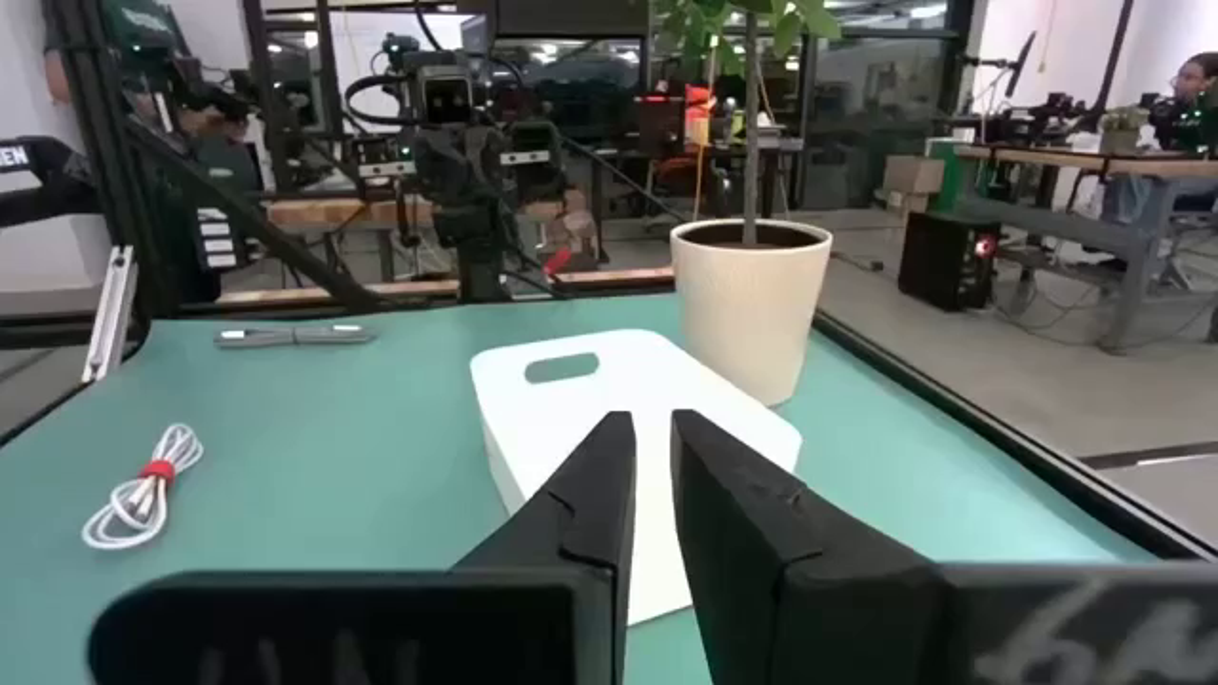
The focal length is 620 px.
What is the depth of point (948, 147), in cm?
373.5
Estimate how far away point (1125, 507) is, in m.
0.35
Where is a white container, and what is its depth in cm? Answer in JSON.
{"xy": [649, 381], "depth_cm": 44.3}
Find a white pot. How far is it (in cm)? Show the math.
Position in the image: (750, 288)
Edge pixels: (678, 288), (811, 321)
Apparent size = sqrt((811 - 678)^2 + (321 - 288)^2) = 137 px
True size: about 10.9 cm
Depth = focal length * true size / apparent size = 620 * 10.9 / 137 = 49.3 cm
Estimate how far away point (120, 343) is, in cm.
61.2
